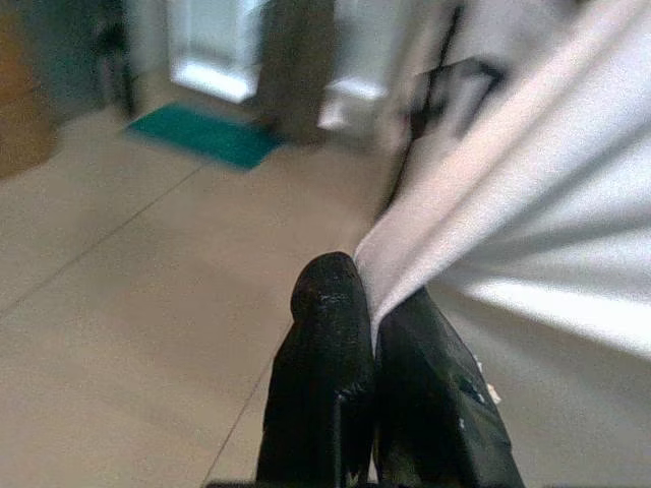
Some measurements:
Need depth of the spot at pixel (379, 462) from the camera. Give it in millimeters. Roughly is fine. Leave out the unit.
67

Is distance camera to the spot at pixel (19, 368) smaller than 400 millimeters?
no

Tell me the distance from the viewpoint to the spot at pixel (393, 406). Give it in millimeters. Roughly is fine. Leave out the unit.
64

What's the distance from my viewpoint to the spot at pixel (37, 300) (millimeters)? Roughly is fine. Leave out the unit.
894

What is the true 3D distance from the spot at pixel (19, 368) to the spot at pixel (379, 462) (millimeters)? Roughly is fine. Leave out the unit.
970

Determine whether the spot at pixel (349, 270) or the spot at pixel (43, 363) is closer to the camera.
spot at pixel (349, 270)

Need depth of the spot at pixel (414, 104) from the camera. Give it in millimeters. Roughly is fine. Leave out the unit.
591

